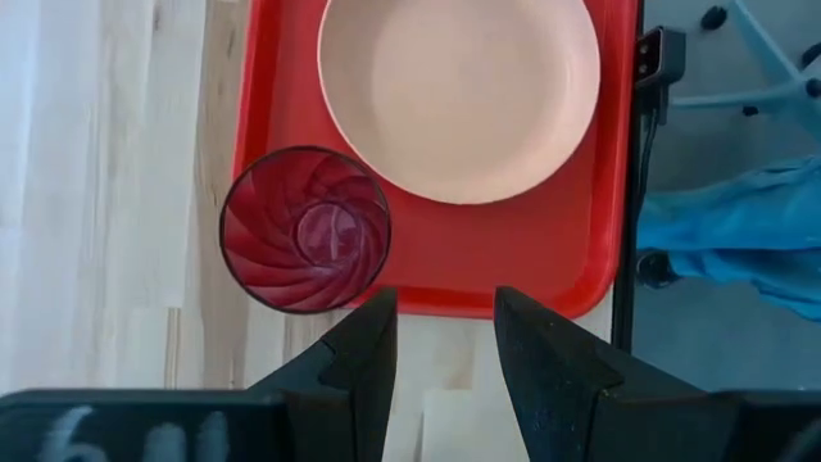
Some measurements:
A grasp on the dark-red cup requires a jaw opening of about 9.2 cm.
The range from the camera to the tray is 40.6 cm.
